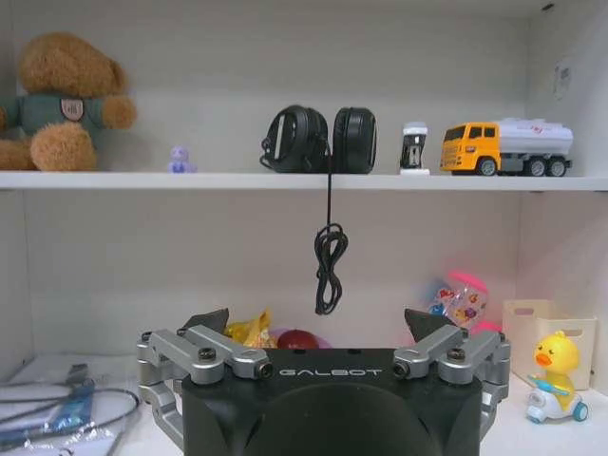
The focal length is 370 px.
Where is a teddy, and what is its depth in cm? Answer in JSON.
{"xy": [62, 100], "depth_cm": 56.2}
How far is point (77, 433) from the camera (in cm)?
46.8
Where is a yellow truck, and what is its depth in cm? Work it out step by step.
Pixel: (513, 146)
Opposite edges: (442, 147), (570, 148)
Apparent size = √((570 - 442)² + (148 - 147)²) = 128 px
Physical size ≈ 20.1 cm
Distance from the camera = focal length × physical size / apparent size = 370 × 20.1 / 128 = 58.1 cm
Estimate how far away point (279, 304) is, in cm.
73.1
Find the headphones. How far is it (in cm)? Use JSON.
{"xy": [318, 140], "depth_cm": 48.2}
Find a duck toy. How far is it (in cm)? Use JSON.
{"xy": [551, 375], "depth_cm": 52.3}
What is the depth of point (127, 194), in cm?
67.4
